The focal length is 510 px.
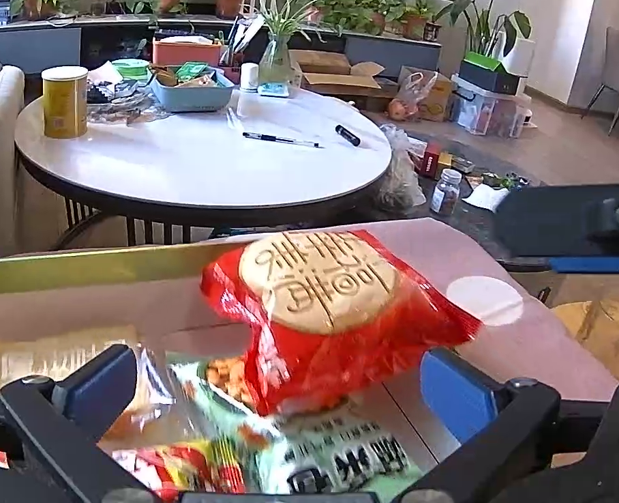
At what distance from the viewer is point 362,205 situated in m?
0.828

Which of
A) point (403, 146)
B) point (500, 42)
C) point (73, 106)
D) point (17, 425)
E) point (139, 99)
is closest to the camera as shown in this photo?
point (17, 425)

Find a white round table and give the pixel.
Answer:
(201, 159)

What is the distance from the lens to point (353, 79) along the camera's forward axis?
2185 mm

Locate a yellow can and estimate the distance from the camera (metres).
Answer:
[65,101], 0.761 metres

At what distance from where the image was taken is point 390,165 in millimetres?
939

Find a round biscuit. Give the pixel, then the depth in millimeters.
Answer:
(331, 309), 232 millimeters

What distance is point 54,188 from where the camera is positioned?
0.698m

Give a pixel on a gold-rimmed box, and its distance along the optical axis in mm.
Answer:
(52, 268), 260 mm

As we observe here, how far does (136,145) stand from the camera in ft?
2.610

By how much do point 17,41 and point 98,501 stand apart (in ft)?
7.270

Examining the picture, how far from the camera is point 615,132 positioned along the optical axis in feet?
11.878

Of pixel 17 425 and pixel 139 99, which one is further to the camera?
pixel 139 99

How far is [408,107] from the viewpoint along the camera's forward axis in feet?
8.173

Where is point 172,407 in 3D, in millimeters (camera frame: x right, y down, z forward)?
(-66, 77, 237)

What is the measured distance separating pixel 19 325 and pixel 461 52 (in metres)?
3.014

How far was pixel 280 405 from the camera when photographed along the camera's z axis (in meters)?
0.216

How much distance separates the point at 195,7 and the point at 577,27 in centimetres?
303.7

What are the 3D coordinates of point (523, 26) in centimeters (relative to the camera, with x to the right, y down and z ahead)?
(139.1, -141.3, 284.8)

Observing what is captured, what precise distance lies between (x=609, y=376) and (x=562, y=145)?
3035mm

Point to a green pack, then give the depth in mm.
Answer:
(331, 458), 206 mm

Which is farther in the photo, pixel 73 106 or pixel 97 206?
pixel 73 106

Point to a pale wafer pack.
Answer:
[52, 357]
